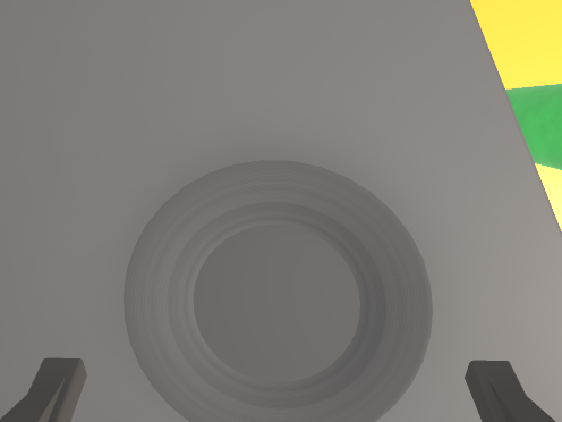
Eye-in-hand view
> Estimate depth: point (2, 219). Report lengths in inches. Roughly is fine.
12 inches
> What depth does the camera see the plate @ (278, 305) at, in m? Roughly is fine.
0.31 metres
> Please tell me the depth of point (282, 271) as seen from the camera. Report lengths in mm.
303 millimetres
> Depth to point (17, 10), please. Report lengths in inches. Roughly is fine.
11 inches
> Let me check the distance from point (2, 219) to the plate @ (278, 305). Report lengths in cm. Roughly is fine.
18 centimetres
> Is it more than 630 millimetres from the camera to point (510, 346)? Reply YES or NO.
NO
